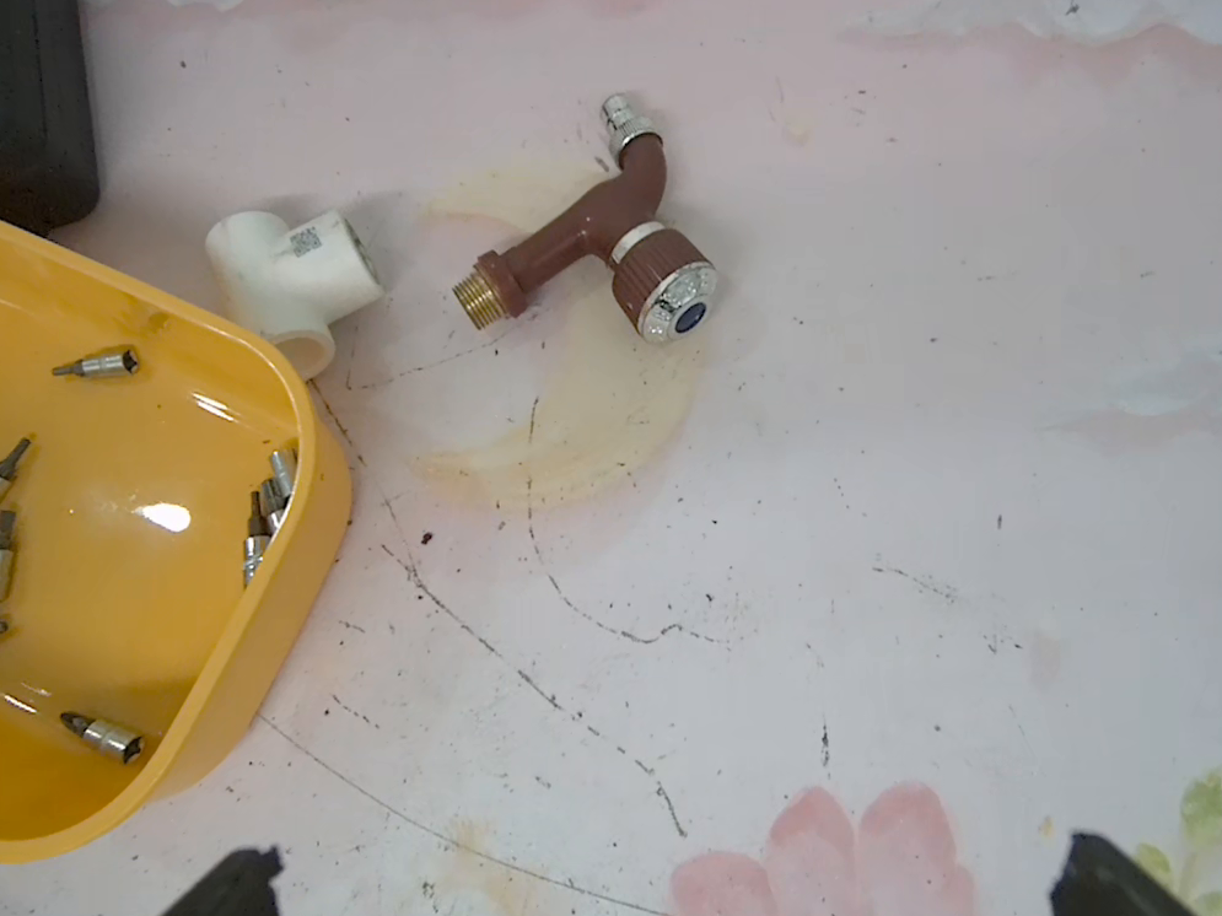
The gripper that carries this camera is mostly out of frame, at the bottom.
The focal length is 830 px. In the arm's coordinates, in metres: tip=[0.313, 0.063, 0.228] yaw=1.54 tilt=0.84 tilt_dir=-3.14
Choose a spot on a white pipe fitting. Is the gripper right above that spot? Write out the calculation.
White pipe fitting: at (295, 275)
Going straight down, the gripper lands at: (678, 803)
Offset right in the picture ≈ -0.150 m
Offset up in the picture ≈ 0.175 m
Picture right, in the arm's axes = (cos(yaw), sin(yaw)) = (cos(1.54), sin(1.54)) = (0.031, 1.000)
Picture up, in the arm's axes = (-sin(yaw), cos(yaw)) = (-1.000, 0.031)
Move = offset right × picture right + offset up × picture up = -0.150 × (0.031, 1.000) + 0.175 × (-1.000, 0.031) = (-0.180, -0.145) m
New position = tip + move = (0.313, 0.063) + (-0.180, -0.145) = (0.133, -0.082) m
Length of the move = √((-0.180)² + (-0.145)²) = 0.231 m
Lined up (within 0.02 m)? 0.231 ≥ 0.02, so no
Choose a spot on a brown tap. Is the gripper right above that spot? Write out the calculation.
Brown tap: at (663, 281)
Going straight down, the gripper lands at: (678, 803)
Offset right in the picture ≈ -0.006 m
Offset up in the picture ≈ 0.171 m
Picture right, in the arm's axes = (cos(yaw), sin(yaw)) = (cos(1.54), sin(1.54)) = (0.031, 1.000)
Picture up, in the arm's axes = (-sin(yaw), cos(yaw)) = (-1.000, 0.031)
Move = offset right × picture right + offset up × picture up = -0.006 × (0.031, 1.000) + 0.171 × (-1.000, 0.031) = (-0.171, -0.001) m
New position = tip + move = (0.313, 0.063) + (-0.171, -0.001) = (0.142, 0.062) m
Length of the move = √((-0.171)² + (-0.001)²) = 0.171 m
Lined up (within 0.02 m)? 0.171 ≥ 0.02, so no
